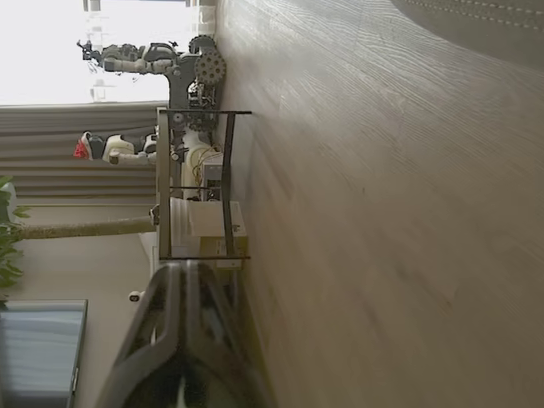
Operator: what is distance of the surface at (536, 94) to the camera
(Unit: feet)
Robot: 2.3
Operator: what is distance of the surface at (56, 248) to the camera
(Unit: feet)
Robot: 11.9
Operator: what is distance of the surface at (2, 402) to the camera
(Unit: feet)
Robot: 7.7
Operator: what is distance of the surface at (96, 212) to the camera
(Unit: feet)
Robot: 13.4
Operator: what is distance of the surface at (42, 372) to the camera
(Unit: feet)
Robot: 8.3
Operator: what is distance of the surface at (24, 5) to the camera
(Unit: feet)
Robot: 11.9
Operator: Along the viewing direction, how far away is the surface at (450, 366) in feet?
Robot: 3.0
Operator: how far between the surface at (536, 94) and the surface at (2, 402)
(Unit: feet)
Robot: 8.7
